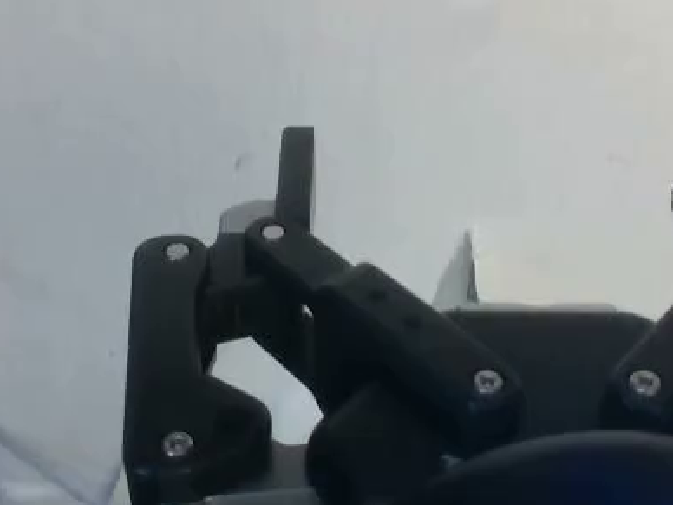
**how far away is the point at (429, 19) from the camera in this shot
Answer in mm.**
Looks like 592 mm.

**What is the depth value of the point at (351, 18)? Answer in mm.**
Roughly 594 mm from the viewpoint.

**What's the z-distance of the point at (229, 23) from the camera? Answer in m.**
0.602 m, roughly.

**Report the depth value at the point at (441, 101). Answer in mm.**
628 mm from the camera.

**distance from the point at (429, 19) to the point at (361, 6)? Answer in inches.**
roughly 1.5 in

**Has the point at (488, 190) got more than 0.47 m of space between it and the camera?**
Yes.

